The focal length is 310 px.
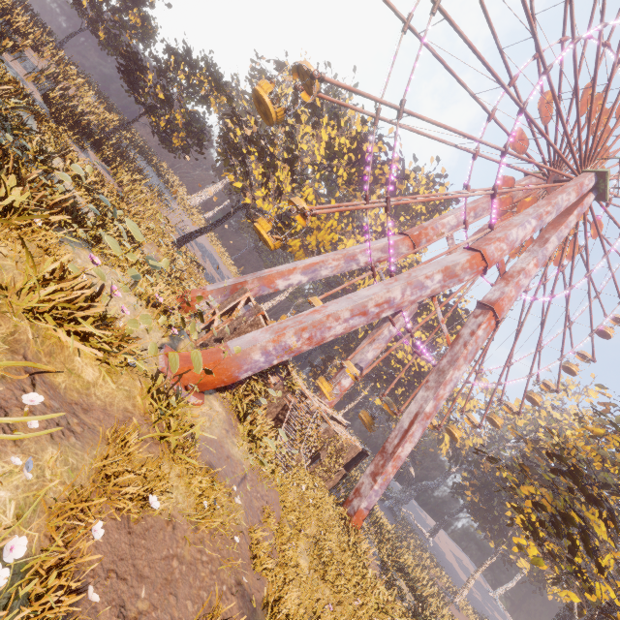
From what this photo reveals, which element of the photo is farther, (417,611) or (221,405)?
(417,611)

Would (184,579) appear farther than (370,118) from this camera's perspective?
No

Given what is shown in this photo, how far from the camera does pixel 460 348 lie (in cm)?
1933

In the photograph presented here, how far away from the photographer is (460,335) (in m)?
19.8

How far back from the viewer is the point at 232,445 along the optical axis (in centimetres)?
1188

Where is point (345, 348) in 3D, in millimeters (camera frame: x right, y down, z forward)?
(5978, 6469, 52406)

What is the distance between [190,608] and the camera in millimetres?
5160

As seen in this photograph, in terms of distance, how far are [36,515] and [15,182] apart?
24.9 feet

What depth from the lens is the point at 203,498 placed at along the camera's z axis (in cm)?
714

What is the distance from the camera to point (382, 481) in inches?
748

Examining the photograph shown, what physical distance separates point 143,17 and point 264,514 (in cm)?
4238

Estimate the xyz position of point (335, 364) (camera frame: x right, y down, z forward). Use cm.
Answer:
(355, 757, 4288)

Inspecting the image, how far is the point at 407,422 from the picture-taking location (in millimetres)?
19422

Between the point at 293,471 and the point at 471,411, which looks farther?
the point at 471,411

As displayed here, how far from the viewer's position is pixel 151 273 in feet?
48.8

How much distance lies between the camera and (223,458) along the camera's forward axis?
1055 centimetres

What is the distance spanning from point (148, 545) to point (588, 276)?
114ft

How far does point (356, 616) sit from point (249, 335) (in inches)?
447

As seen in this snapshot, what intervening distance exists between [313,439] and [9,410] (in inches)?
597

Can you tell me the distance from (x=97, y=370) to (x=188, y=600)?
5084 mm

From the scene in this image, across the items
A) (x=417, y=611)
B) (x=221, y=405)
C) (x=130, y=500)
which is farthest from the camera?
(x=417, y=611)

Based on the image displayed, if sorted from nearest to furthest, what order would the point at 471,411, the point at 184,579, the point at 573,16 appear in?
1. the point at 184,579
2. the point at 573,16
3. the point at 471,411

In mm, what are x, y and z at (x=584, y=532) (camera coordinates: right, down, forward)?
(10126, 8197, 11430)
